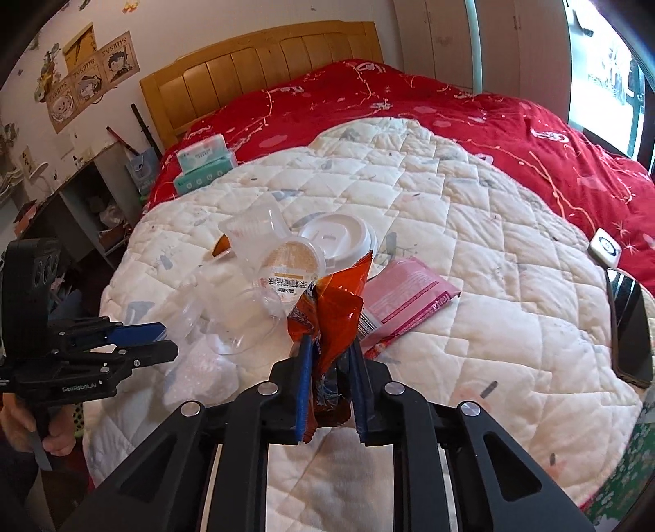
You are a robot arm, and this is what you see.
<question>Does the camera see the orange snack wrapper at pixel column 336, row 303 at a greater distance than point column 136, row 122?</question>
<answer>no</answer>
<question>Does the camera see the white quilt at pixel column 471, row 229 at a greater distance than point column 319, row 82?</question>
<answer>no</answer>
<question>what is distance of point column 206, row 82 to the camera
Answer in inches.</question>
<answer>about 44.2in</answer>
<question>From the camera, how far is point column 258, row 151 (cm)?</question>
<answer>about 59.5cm</answer>
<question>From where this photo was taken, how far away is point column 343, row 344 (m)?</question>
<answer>about 0.104m</answer>
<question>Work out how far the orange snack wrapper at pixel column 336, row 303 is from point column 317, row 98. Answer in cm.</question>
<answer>about 136.6cm</answer>
